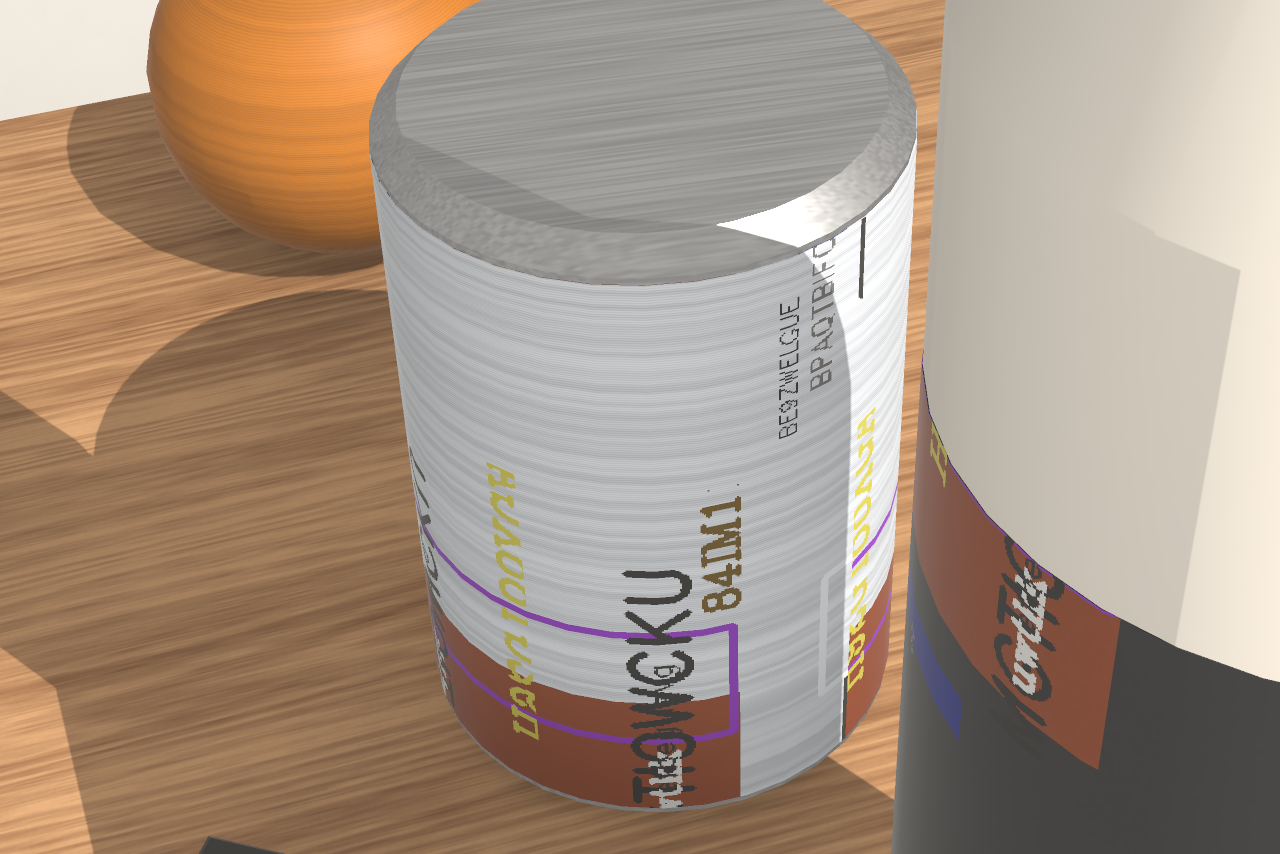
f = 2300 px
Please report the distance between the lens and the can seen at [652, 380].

Approx. 29.4 centimeters.

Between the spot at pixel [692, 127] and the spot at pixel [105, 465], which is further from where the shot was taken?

The spot at pixel [105, 465].

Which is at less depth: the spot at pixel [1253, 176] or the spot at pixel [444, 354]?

The spot at pixel [1253, 176].

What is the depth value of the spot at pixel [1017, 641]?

Approx. 18.9 centimeters.

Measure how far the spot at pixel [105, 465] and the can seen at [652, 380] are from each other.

Approx. 16.1 centimeters.

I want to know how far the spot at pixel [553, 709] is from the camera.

Approx. 34.0 centimeters.

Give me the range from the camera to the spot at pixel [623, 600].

Approx. 32.1 centimeters.

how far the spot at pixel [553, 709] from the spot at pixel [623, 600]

Approx. 2.8 centimeters.

